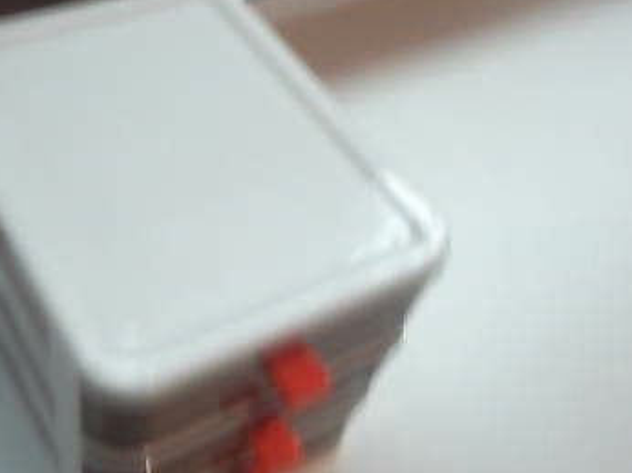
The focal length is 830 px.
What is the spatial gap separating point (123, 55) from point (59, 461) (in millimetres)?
163

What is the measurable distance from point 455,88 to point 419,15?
0.264 ft

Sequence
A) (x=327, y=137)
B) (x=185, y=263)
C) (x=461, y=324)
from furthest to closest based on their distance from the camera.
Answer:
(x=461, y=324) → (x=327, y=137) → (x=185, y=263)

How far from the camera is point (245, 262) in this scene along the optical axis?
0.835 feet

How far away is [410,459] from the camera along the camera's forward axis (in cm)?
39.8

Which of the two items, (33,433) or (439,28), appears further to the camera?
(439,28)

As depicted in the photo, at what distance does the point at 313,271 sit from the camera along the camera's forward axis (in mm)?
258

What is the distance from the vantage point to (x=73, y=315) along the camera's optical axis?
0.229 metres

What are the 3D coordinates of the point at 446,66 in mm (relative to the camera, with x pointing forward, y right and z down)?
(593, 91, -119)

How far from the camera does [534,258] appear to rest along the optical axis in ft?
1.625

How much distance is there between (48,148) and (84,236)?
0.128 ft

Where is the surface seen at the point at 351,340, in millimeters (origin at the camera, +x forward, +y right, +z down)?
(283, 12, 35)

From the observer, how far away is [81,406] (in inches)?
9.16

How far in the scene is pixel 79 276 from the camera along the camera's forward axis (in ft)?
0.780

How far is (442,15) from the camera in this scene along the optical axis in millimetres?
632

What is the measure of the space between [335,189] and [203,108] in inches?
2.22

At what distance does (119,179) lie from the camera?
264 millimetres

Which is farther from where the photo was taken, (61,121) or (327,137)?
(327,137)

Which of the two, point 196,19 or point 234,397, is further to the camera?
point 196,19

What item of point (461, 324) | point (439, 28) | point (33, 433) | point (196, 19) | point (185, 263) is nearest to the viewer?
point (185, 263)

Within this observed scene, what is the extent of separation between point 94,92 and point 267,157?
0.218 feet

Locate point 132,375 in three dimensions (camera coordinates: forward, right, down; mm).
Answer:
(221, -50, 38)

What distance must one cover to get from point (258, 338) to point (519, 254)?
289 millimetres
